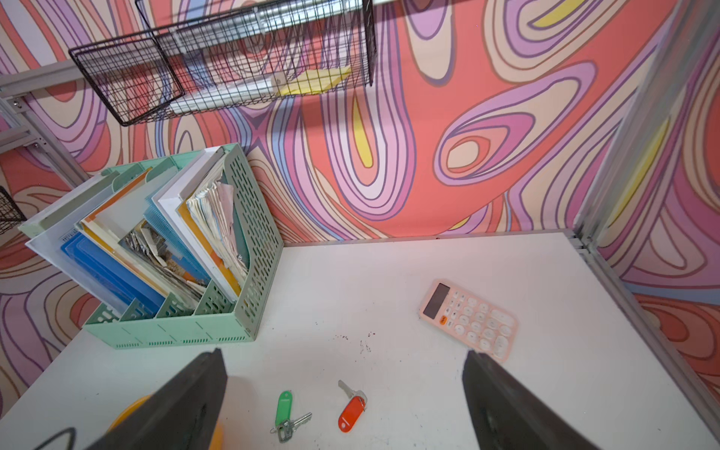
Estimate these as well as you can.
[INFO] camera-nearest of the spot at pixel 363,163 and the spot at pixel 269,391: The spot at pixel 269,391
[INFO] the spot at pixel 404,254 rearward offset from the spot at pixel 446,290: 111mm
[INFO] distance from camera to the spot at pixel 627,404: 328mm
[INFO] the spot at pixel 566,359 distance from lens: 376mm
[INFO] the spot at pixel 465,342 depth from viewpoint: 409mm
